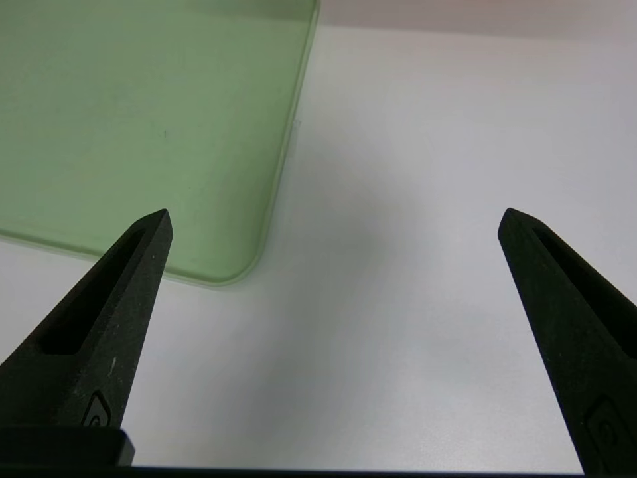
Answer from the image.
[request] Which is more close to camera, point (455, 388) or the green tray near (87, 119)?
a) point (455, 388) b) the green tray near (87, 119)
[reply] a
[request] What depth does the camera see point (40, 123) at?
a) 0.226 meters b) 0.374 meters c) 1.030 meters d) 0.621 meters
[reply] b
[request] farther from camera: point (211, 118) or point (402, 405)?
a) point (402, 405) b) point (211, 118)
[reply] b
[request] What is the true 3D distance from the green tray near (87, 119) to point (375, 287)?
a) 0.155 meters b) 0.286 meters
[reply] b
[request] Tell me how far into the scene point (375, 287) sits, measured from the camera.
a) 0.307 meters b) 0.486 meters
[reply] a
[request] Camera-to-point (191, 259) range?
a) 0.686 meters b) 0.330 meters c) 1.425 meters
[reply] b
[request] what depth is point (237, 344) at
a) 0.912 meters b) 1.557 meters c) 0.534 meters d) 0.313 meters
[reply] d
